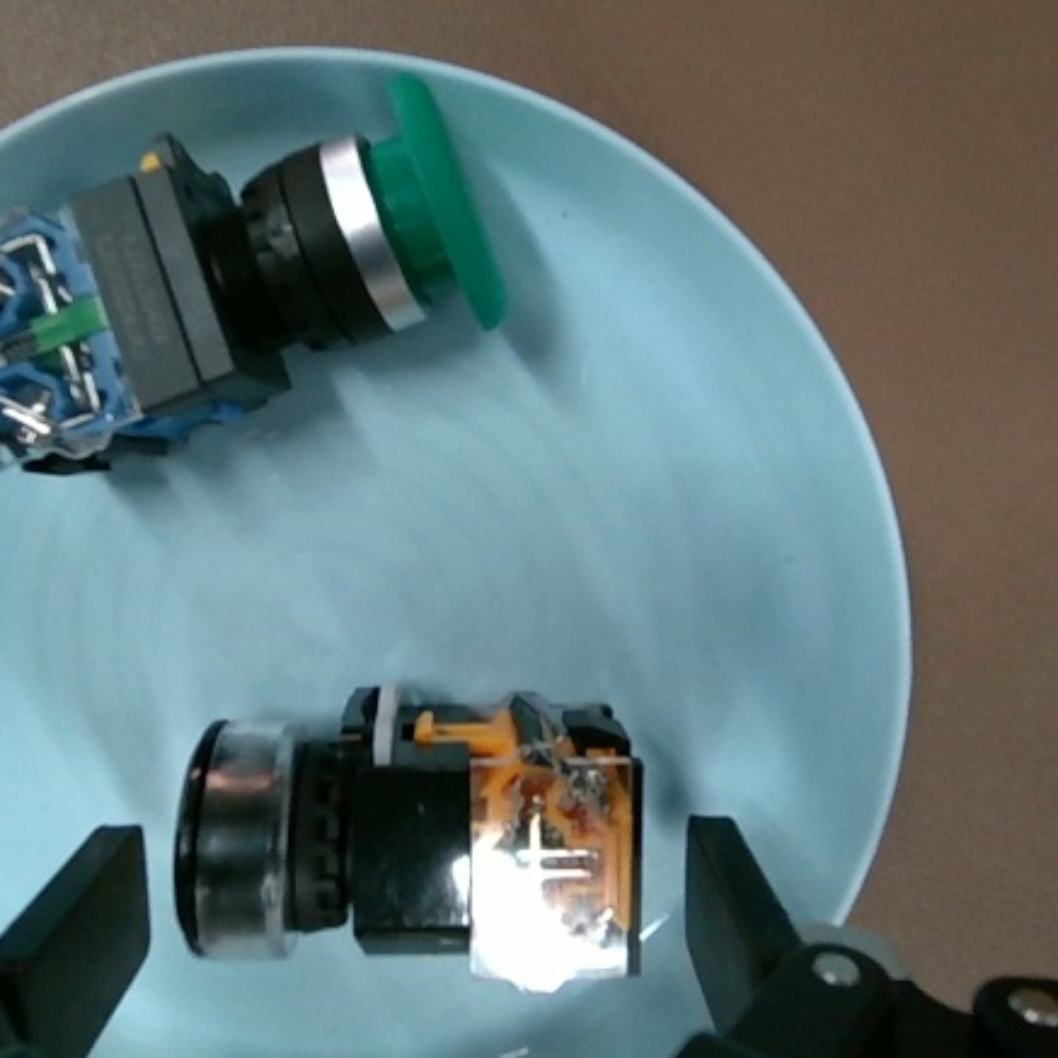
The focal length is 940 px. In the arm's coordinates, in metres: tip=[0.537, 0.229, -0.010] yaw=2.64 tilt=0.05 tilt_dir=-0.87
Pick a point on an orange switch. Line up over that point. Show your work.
Orange switch: at (412, 846)
Going straight down, the gripper lands at: (421, 842)
Offset right in the picture ~ 0.002 m
Offset up in the picture ~ 0.013 m
Picture right, in the arm's axes = (cos(yaw), sin(yaw)) = (cos(2.64), sin(2.64)) = (-0.877, 0.481)
Picture up, in the arm's axes = (-sin(yaw), cos(yaw)) = (-0.481, -0.877)
Move = offset right * picture right + offset up * picture up = 0.002 * (-0.877, 0.481) + 0.013 * (-0.481, -0.877) = (-0.008, -0.010) m
New position = tip + move = (0.537, 0.229) + (-0.008, -0.010) = (0.529, 0.219) m
Distance to move = sqrt((-0.008)**2 + (-0.010)**2) = 0.013 m
Lined up before the move (within 0.02 m)? 0.013 < 0.02, so yes
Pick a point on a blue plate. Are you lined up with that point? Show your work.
Blue plate: at (763, 335)
Going straight down, the gripper lands at: (421, 842)
Offset right in the picture ~ 0.057 m
Offset up in the picture ~ 0.086 m
Picture right, in the arm's axes = (cos(yaw), sin(yaw)) = (cos(2.64), sin(2.64)) = (-0.877, 0.481)
Picture up, in the arm's axes = (-sin(yaw), cos(yaw)) = (-0.481, -0.877)
Move = offset right * picture right + offset up * picture up = 0.057 * (-0.877, 0.481) + 0.086 * (-0.481, -0.877) = (-0.091, -0.048) m
New position = tip + move = (0.537, 0.229) + (-0.091, -0.048) = (0.446, 0.181) m
Distance to move = sqrt((-0.091)**2 + (-0.048)**2) = 0.103 m
Lined up (within 0.02 m)? 0.103 >= 0.02, so no
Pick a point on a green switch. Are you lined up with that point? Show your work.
Green switch: at (194, 299)
Going straight down, the gripper lands at: (421, 842)
Offset right in the picture ~ -0.026 m
Offset up in the picture ~ 0.092 m
Picture right, in the arm's axes = (cos(yaw), sin(yaw)) = (cos(2.64), sin(2.64)) = (-0.877, 0.481)
Picture up, in the arm's axes = (-sin(yaw), cos(yaw)) = (-0.481, -0.877)
Move = offset right * picture right + offset up * picture up = -0.026 * (-0.877, 0.481) + 0.092 * (-0.481, -0.877) = (-0.021, -0.093) m
New position = tip + move = (0.537, 0.229) + (-0.021, -0.093) = (0.516, 0.136) m
Distance to move = sqrt((-0.021)**2 + (-0.093)**2) = 0.095 m
Lined up (within 0.02 m)? 0.095 >= 0.02, so no
